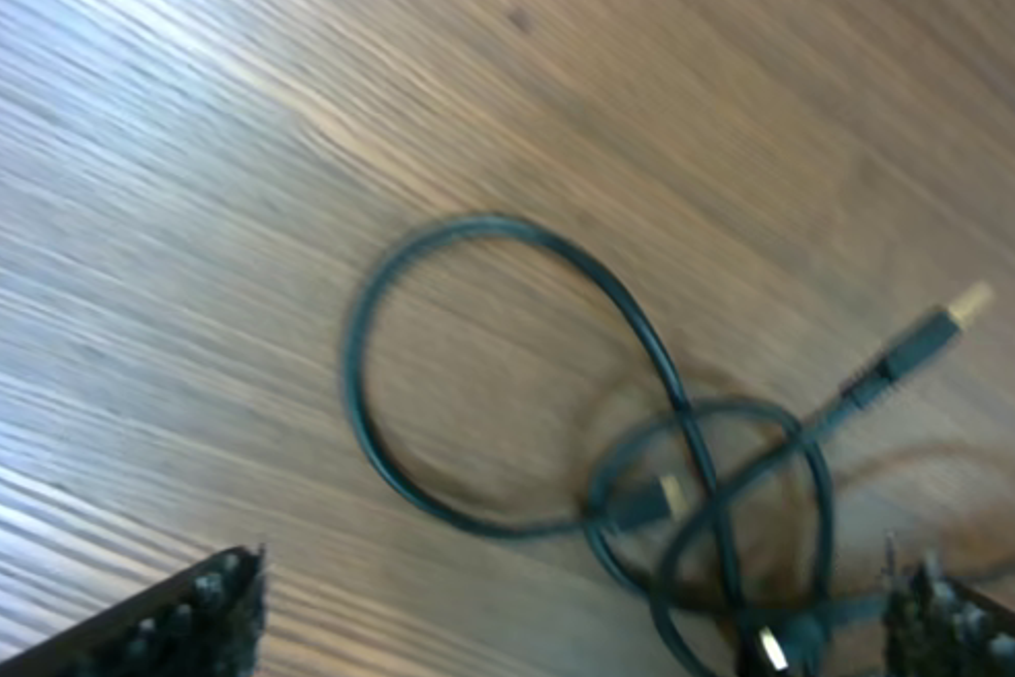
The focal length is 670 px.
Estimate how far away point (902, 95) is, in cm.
23.8
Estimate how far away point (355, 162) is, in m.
0.19
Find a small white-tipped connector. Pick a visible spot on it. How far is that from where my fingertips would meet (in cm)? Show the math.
Where the fingertips would meet: at (579, 591), depth: about 9.5 cm
Small white-tipped connector: at (970, 302), depth: about 26.4 cm
Ahead = object depth - fingertip depth = 26.4 - 9.5 = 16.9 cm
Right of the fingertips: about 15.3 cm
Down from the fingertips: about -5.5 cm
Straight-line distance = sqrt(ahead^2 + right^2 + down^2) = sqrt(16.9^2 + 15.3^2 + (-5.5)^2) = 23.5 cm
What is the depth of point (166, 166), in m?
0.18
